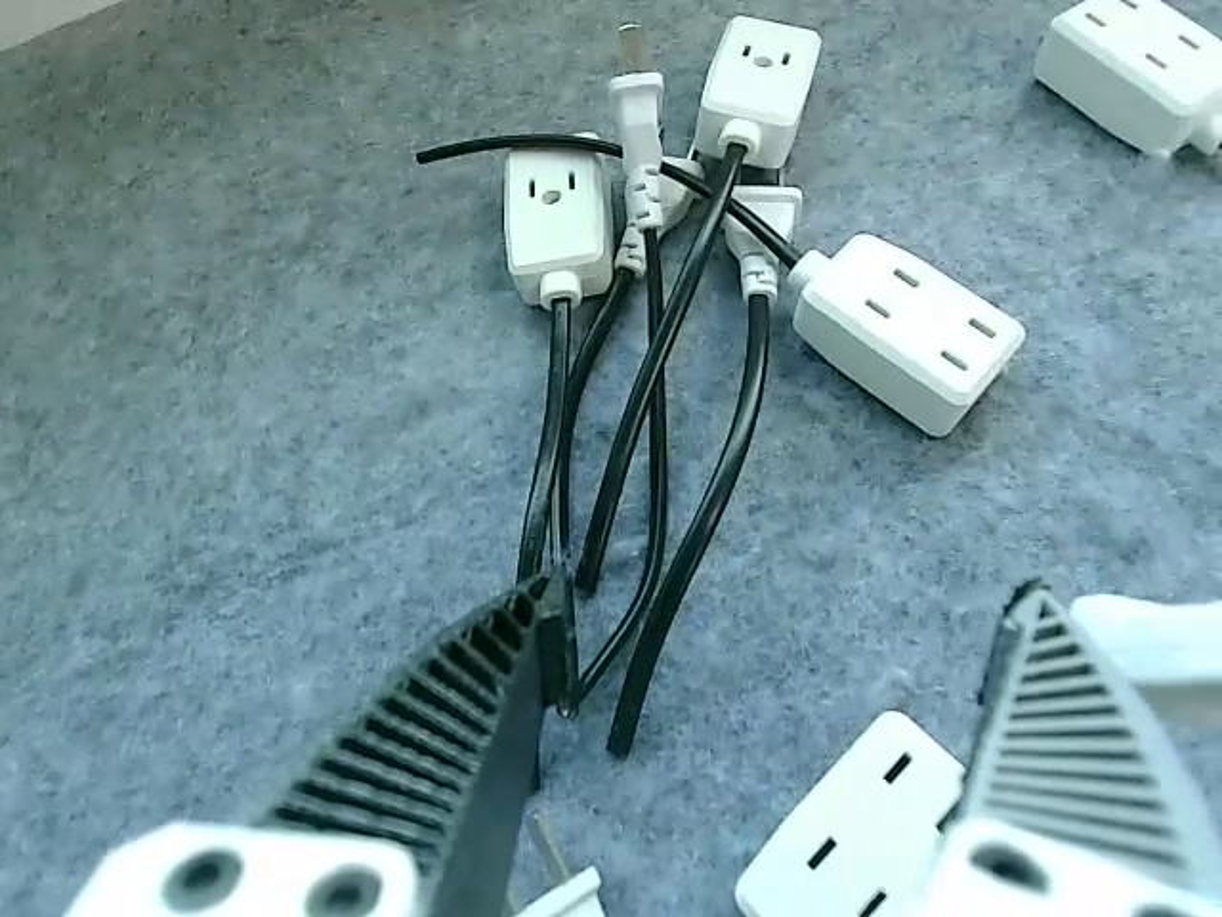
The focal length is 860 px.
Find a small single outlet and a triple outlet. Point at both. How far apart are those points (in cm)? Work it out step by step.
Small single outlet: at (558, 205), depth ≈ 24.7 cm
Triple outlet: at (909, 327), depth ≈ 20.8 cm
Gap across the image ≈ 9.6 cm
Depth gap = 24.7 − 20.8 = 3.9 cm
Straight-line distance = √(gap across the image² + depth gap²) = √(9.6² + 3.9²) = 10.4 cm
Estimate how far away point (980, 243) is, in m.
0.23
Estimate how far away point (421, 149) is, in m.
0.29
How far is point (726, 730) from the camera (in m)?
0.19
